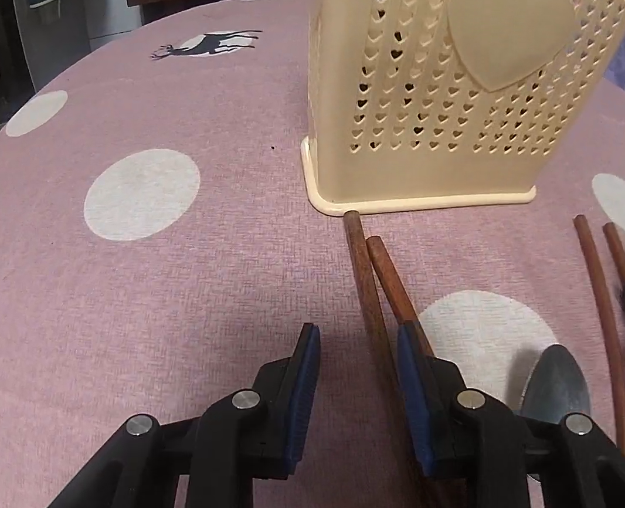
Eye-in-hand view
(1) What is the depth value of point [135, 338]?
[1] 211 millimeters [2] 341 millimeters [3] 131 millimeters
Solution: 3
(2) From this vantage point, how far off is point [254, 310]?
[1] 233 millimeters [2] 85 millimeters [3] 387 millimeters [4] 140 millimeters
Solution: 4
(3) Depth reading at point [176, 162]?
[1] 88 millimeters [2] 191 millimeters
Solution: 2
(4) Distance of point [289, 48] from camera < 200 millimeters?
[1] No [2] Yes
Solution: 1
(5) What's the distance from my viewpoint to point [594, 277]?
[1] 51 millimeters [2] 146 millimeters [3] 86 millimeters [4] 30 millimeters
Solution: 2
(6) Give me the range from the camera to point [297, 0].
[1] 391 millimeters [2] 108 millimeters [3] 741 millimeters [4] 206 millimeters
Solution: 1
